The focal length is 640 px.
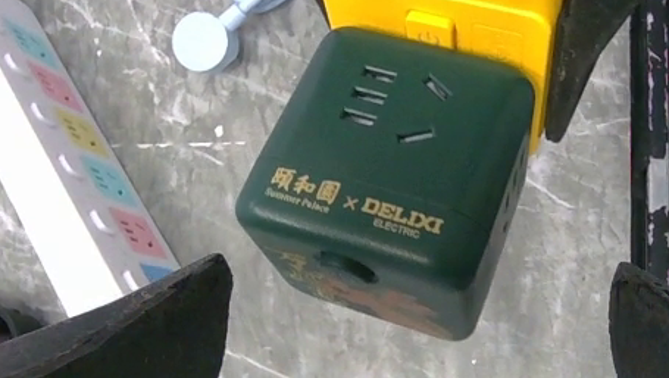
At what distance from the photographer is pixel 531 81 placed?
15.1 cm

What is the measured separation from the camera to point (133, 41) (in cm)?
47.4

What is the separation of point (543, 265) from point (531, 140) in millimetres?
178

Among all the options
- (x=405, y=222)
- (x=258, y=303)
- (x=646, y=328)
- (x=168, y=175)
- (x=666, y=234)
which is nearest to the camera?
(x=646, y=328)

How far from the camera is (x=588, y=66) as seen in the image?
152 millimetres

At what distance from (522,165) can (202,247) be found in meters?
0.293

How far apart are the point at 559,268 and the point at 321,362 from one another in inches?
5.70

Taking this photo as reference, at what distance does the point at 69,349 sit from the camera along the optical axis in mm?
98

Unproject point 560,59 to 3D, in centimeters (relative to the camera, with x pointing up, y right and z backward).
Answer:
(3.2, 5.6, -15.1)

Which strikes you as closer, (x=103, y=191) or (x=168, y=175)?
(x=103, y=191)

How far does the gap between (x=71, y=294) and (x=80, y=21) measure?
238 millimetres

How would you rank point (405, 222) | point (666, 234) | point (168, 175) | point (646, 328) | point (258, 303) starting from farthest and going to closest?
point (168, 175)
point (258, 303)
point (666, 234)
point (405, 222)
point (646, 328)

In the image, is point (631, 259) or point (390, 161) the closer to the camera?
point (390, 161)

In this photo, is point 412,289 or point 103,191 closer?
point 412,289

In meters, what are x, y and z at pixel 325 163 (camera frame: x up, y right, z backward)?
(0.006, -0.001, -0.145)

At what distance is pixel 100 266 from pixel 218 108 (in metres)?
0.135

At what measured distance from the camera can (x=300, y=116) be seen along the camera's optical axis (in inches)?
5.99

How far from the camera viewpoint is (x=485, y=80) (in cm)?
14.6

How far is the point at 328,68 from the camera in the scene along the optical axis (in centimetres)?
15.7

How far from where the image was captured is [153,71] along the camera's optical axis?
461mm

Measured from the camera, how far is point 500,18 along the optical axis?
0.141 metres

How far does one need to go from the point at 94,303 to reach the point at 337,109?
0.772 ft

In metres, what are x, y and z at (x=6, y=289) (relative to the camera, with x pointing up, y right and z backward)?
(-0.068, -0.218, -0.470)
